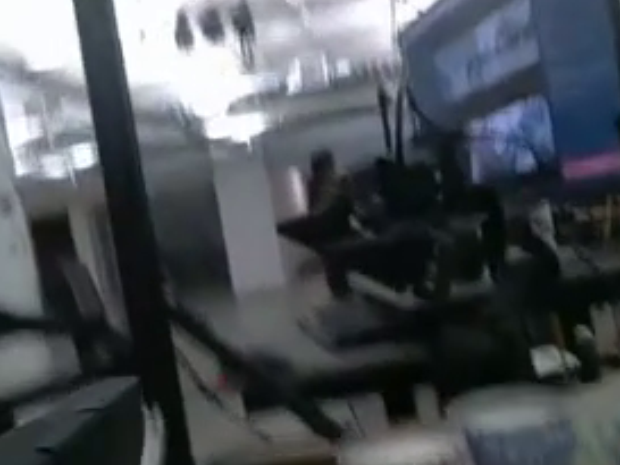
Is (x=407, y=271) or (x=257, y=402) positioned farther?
(x=257, y=402)

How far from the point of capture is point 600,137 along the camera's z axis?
1.066m

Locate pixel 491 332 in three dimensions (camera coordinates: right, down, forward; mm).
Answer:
(191, 105, 764)

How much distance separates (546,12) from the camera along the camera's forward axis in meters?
1.131

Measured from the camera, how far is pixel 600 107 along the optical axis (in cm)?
105.6

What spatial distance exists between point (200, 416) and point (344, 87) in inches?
153.67

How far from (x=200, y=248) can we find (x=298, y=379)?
10.921 ft

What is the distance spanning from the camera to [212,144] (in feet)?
14.692

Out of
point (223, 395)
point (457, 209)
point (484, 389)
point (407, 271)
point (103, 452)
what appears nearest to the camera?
point (103, 452)

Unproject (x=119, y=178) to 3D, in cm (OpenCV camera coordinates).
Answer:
(-20.7, -5.8, 81.1)

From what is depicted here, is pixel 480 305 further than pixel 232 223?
No

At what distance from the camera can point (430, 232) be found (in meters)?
0.650

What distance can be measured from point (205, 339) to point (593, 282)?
67.1cm

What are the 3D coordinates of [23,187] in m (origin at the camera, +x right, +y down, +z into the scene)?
(-1.522, -0.237, 3.961)

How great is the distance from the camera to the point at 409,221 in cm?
64.6

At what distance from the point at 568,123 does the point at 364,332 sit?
47.4cm

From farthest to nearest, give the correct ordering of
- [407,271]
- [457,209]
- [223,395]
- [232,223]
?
1. [232,223]
2. [223,395]
3. [457,209]
4. [407,271]

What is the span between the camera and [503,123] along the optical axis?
129.6cm

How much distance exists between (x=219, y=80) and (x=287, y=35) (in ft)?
1.633

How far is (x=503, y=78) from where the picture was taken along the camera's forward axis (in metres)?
1.272

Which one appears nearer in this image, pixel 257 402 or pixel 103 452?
pixel 103 452

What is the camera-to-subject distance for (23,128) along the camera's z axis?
399.0 centimetres

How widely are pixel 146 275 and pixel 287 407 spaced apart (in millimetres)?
214
